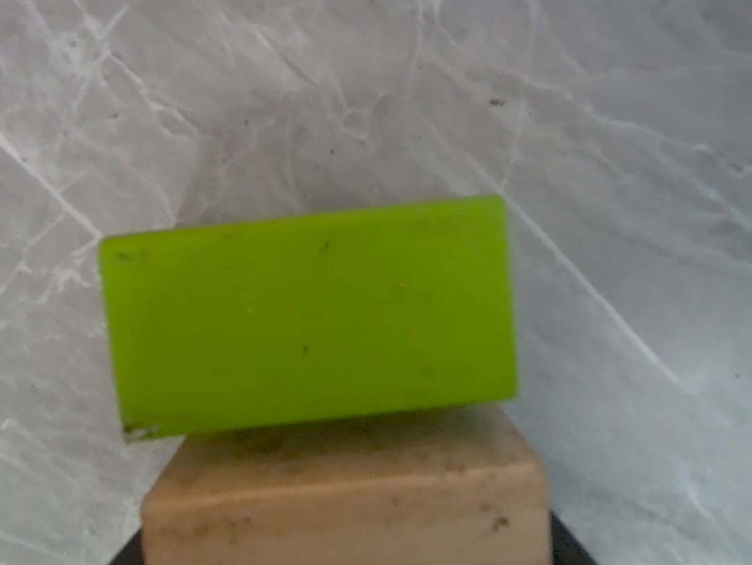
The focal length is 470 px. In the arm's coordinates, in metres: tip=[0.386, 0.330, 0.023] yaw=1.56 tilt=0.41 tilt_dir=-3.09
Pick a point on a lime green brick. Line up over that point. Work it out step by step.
Lime green brick: pixel (328, 316)
Going straight down, the gripper lands at: (347, 508)
Gap right in the picture ≈ -0.001 m
Gap up in the picture ≈ 0.042 m
Picture right, in the arm's axes = (cos(yaw), sin(yaw)) = (cos(1.56), sin(1.56)) = (0.011, 1.000)
Picture up, in the arm's axes = (-sin(yaw), cos(yaw)) = (-1.000, 0.011)
Move = gap right * picture right + gap up * picture up = -0.001 * (0.011, 1.000) + 0.042 * (-1.000, 0.011) = (-0.042, -0.001) m
Target = tip + move = (0.386, 0.330) + (-0.042, -0.001) = (0.344, 0.329) m
Length of the move = sqrt((-0.042)^2 + (-0.001)^2) = 0.042 m
Lined up before the move (within 0.02 m)? 0.042 >= 0.02, so no
